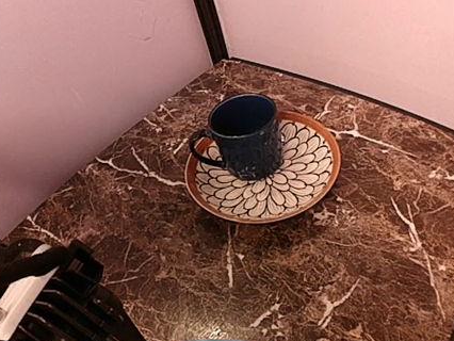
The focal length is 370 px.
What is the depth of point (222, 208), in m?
0.456
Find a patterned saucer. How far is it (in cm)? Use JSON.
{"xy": [306, 174], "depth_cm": 47.1}
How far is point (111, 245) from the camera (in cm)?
48.9
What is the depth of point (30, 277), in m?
0.113
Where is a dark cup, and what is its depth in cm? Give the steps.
Pixel: (242, 123)
Opposite edges: (191, 136), (279, 136)
Apparent size = 279 - 191 = 88 px
True size ≈ 11.0 cm
Depth = focal length × true size / apparent size = 370 × 11.0 / 88 = 46.2 cm
